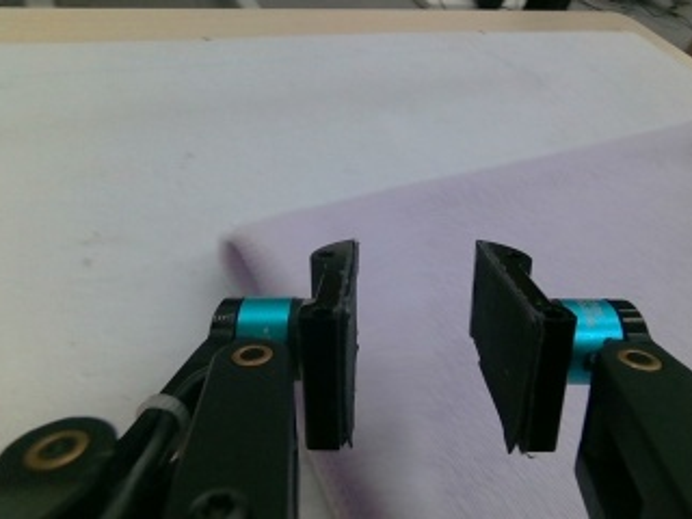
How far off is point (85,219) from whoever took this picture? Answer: 167 millimetres
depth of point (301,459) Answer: 131 millimetres
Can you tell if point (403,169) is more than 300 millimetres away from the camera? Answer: No
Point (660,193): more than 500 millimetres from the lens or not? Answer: No
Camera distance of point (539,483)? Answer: 138 millimetres
